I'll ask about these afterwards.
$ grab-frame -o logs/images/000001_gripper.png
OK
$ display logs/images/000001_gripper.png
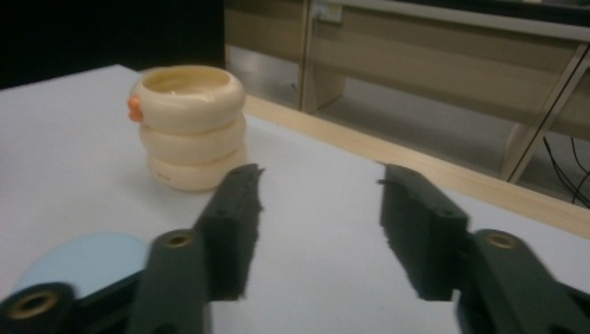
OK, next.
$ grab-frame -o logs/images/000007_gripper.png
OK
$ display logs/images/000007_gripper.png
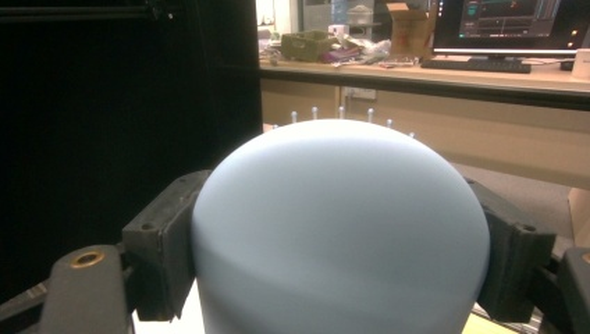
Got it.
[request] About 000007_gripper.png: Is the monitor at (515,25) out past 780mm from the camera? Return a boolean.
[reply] true
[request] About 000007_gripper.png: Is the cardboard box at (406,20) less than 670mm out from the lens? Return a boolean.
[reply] false
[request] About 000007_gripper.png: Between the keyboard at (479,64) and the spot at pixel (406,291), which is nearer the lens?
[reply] The spot at pixel (406,291) is in front.
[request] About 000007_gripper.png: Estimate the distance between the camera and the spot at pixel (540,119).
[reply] 1229mm from the camera.
